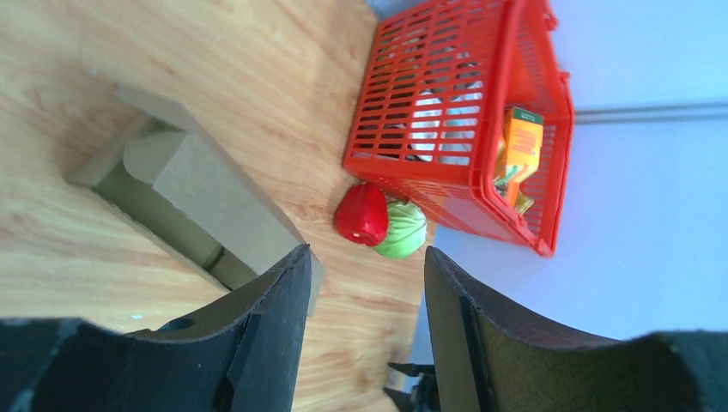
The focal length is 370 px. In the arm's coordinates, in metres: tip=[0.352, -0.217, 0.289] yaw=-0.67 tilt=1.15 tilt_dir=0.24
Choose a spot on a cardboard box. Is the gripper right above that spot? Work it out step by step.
Cardboard box: at (162, 172)
Going straight down, the gripper lands at: (98, 209)
Gap right in the picture ≈ -0.010 m, after correcting for the viewing angle (in raw pixels, the point is right of the landing spot)
Gap up in the picture ≈ 0.032 m
Picture right, in the arm's axes = (cos(yaw), sin(yaw)) = (cos(-0.67), sin(-0.67)) = (0.784, -0.621)
Picture up, in the arm's axes = (-sin(yaw), cos(yaw)) = (0.621, 0.784)
Move = gap right * picture right + gap up * picture up = -0.010 * (0.784, -0.621) + 0.032 * (0.621, 0.784) = (0.012, 0.031) m
Goal = tip + move = (0.352, -0.217) + (0.012, 0.031) = (0.364, -0.186) m
Distance to move = sqrt(0.012^2 + 0.031^2) = 0.033 m
Lined up (within 0.02 m)? 0.033 >= 0.02, so no
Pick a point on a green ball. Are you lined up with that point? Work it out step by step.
Green ball: at (405, 238)
Going straight down, the gripper lands at: (98, 209)
Gap right in the picture ≈ 0.382 m
Gap up in the picture ≈ -0.062 m
Picture right, in the arm's axes = (cos(yaw), sin(yaw)) = (cos(-0.67), sin(-0.67)) = (0.784, -0.621)
Picture up, in the arm's axes = (-sin(yaw), cos(yaw)) = (0.621, 0.784)
Move = gap right * picture right + gap up * picture up = 0.382 * (0.784, -0.621) + (-0.062) * (0.621, 0.784) = (0.261, -0.286) m
Goal = tip + move = (0.352, -0.217) + (0.261, -0.286) = (0.613, -0.503) m
Distance to move = sqrt(0.261^2 + (-0.286)^2) = 0.387 m
Lined up (within 0.02 m)? 0.387 >= 0.02, so no
